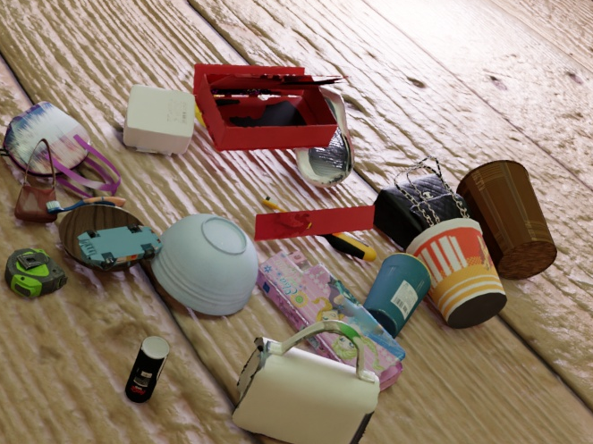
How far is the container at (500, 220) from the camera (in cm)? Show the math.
Opposite edges: (483, 164), (538, 274)
Actual size: about 20.8 cm
Size in the image = sqrt((538 - 483)^2 + (274 - 164)^2) = 123 px
Focal length: about 820 px
Distance from the camera = focal length * actual size / size in the image = 820 * 20.8 / 123 = 138.7 cm
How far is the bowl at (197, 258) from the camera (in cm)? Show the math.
Opposite edges: (149, 265), (258, 265)
Actual size: about 14.4 cm
Size in the image = 258 - 149 = 109 px
Distance from the camera = focal length * actual size / size in the image = 820 * 14.4 / 109 = 108.3 cm
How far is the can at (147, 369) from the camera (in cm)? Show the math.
Opposite edges: (160, 336), (133, 402)
Actual size: about 7.8 cm
Size in the image = sqrt((160 - 133)^2 + (402 - 336)^2) = 71 px
Distance from the camera = focal length * actual size / size in the image = 820 * 7.8 / 71 = 90.1 cm
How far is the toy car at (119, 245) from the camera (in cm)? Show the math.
Opposite edges: (79, 254), (161, 244)
Actual size: about 10.5 cm
Size in the image = sqrt((161 - 79)^2 + (254 - 244)^2) = 83 px
Distance from the camera = focal length * actual size / size in the image = 820 * 10.5 / 83 = 103.7 cm
